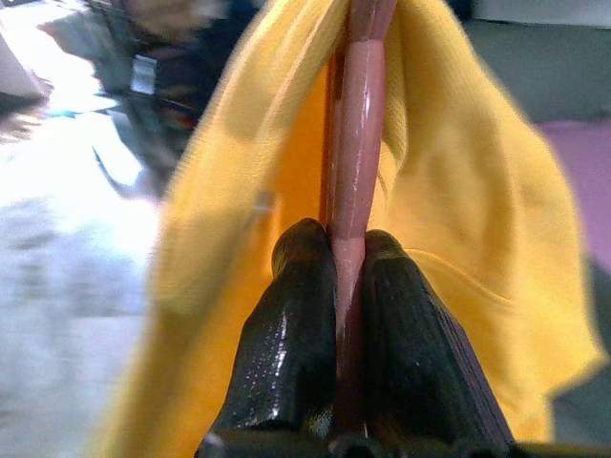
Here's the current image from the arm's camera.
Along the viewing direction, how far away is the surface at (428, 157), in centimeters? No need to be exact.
11 centimeters
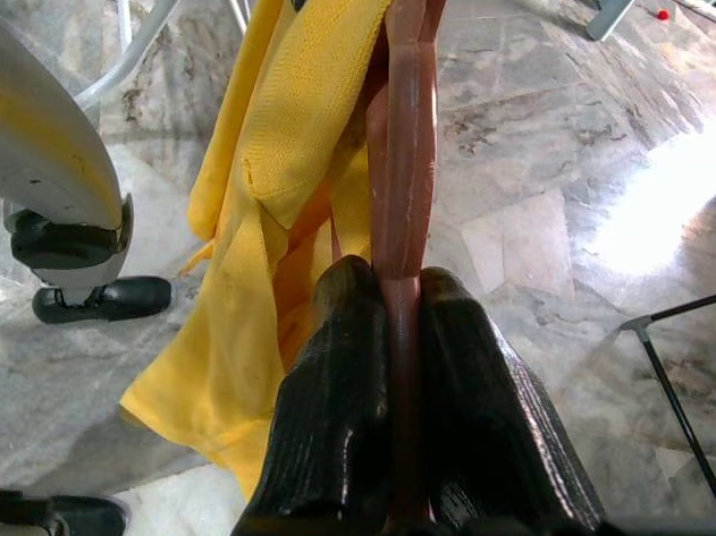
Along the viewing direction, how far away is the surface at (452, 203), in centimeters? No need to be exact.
105 centimeters
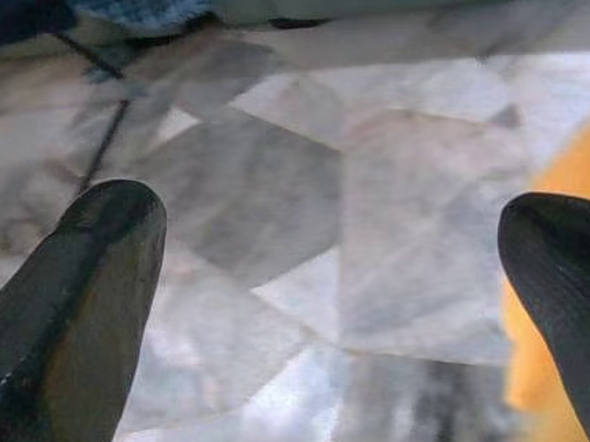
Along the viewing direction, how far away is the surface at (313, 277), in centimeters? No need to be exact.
93 centimeters
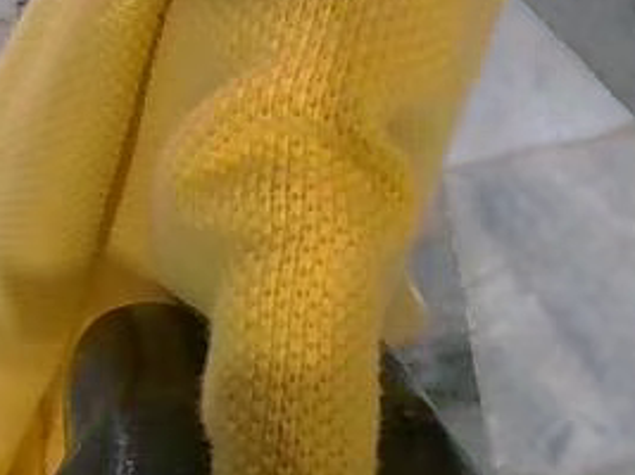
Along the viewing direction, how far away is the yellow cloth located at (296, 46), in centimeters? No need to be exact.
7 centimeters
